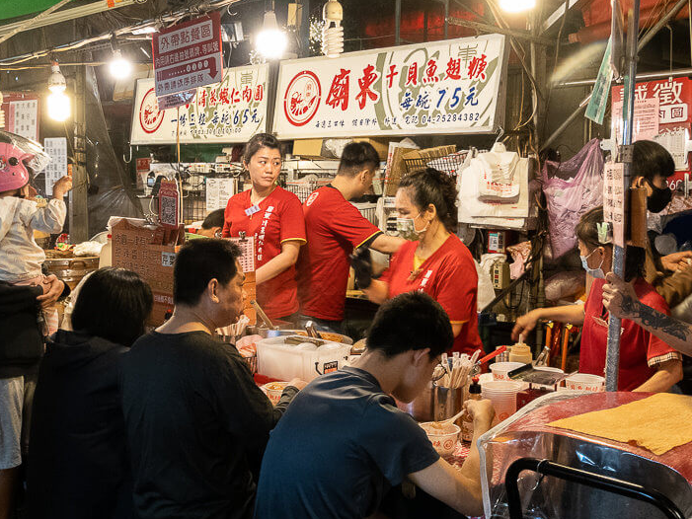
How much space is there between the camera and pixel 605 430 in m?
2.06

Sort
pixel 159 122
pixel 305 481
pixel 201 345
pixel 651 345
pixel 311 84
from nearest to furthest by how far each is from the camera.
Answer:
pixel 305 481 < pixel 201 345 < pixel 651 345 < pixel 311 84 < pixel 159 122

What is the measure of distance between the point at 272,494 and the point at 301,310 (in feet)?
10.0

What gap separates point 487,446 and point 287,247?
10.5ft

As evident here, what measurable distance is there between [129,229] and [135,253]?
232 millimetres

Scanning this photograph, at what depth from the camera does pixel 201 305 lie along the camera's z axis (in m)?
3.10

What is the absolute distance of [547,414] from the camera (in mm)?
2243

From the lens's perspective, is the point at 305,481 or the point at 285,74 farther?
the point at 285,74

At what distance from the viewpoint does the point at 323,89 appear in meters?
7.75

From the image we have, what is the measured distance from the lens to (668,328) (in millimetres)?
2692

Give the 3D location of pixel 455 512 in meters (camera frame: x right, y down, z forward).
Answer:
(0.43, 1.01, 3.01)

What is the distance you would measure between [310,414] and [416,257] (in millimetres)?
2360

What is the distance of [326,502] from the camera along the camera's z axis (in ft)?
7.77

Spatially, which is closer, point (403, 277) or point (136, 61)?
point (403, 277)

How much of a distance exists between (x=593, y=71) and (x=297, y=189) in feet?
10.0

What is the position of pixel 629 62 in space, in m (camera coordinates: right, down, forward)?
(1.01, -0.70, 2.75)

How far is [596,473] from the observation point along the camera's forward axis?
200 cm

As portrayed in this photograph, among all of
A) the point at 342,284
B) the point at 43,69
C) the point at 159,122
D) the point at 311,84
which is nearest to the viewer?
the point at 342,284

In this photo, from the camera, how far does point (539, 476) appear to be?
218cm

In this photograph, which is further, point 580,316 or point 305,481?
point 580,316

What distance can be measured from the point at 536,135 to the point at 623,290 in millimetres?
4253

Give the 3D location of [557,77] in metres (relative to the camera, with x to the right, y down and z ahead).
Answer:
(1.87, -1.62, 6.81)

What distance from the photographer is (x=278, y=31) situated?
6.33 metres
